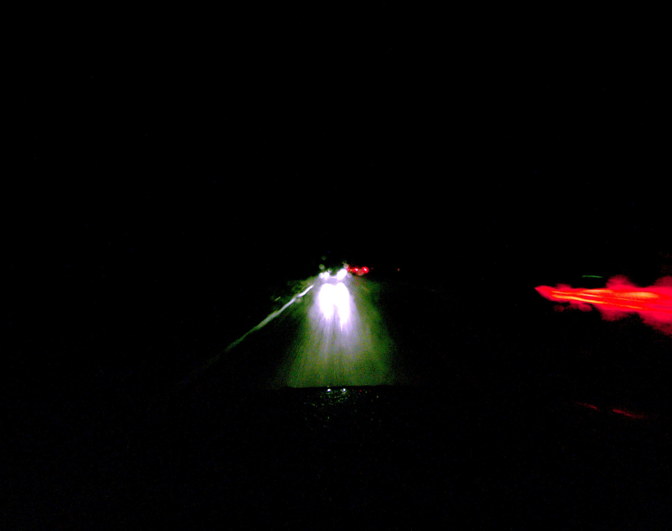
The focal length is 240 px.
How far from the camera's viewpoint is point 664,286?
7.75 feet

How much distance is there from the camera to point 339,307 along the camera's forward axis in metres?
9.56

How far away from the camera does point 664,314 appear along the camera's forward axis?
92.6 inches

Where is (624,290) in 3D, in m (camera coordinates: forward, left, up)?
(2.51, -3.06, -0.23)

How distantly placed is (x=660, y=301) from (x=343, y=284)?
18840 mm

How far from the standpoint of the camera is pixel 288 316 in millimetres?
8298

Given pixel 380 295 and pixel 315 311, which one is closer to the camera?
pixel 315 311

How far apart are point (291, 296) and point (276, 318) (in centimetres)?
462

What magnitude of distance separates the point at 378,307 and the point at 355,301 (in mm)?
1897

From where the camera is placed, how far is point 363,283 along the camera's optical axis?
2221 cm

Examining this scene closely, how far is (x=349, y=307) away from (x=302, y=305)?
2.25 meters

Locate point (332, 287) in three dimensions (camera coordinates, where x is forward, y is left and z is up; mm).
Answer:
(18940, 407, -1521)

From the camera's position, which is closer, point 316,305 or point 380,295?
point 316,305

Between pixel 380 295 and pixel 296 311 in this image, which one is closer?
pixel 296 311

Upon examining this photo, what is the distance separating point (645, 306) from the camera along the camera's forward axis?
8.32 feet

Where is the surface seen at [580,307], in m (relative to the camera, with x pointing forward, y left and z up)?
(3.04, -3.13, -0.51)

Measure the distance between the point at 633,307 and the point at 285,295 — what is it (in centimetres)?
1135

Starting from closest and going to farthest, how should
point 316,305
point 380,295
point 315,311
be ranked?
point 315,311, point 316,305, point 380,295

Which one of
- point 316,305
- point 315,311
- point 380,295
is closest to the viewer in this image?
point 315,311

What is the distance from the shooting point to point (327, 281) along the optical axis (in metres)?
24.7

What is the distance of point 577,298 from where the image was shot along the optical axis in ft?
10.7

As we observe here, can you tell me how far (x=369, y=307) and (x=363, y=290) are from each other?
6263mm

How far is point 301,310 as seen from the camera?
30.5 ft
